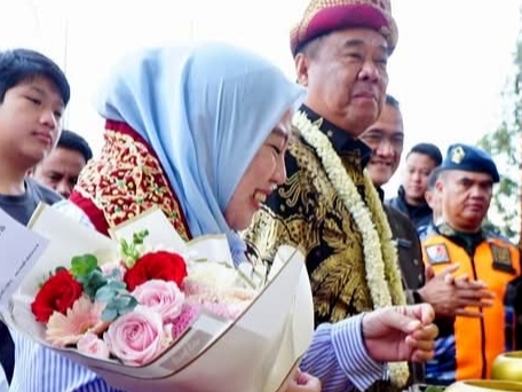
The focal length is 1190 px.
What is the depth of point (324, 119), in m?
2.395
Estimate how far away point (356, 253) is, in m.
2.290
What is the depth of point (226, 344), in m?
1.308
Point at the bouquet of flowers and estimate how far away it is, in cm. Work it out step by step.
Pixel: (166, 314)
Opposite edges: (26, 277), (306, 349)
Size in the image = √((306 − 26)² + (349 − 277)²) = 289 px
True size ≈ 32.9 cm
Distance = focal length × true size ÷ size in the image = 1190 × 32.9 ÷ 289 = 135.5 cm
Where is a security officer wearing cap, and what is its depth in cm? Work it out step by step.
Pixel: (480, 265)
Opposite edges: (461, 143), (487, 377)
Size in the image = √((487 − 461)² + (377 − 143)²) = 235 px
True size ≈ 78.7 cm
Distance = focal length × true size ÷ size in the image = 1190 × 78.7 ÷ 235 = 398.5 cm
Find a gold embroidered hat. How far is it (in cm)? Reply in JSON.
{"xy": [348, 4], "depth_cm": 240.0}
